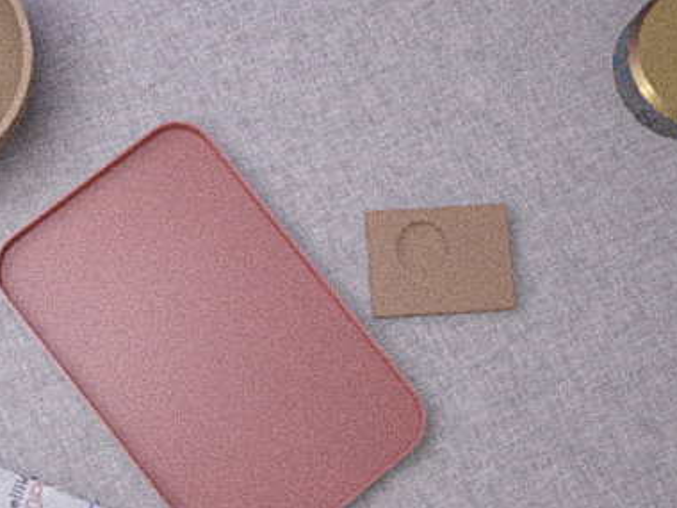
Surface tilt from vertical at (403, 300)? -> 90 degrees
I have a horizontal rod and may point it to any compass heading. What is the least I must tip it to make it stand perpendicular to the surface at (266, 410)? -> 90 degrees
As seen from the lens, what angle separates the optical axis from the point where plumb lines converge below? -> 11 degrees
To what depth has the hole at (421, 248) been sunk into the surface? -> 0.5 centimeters
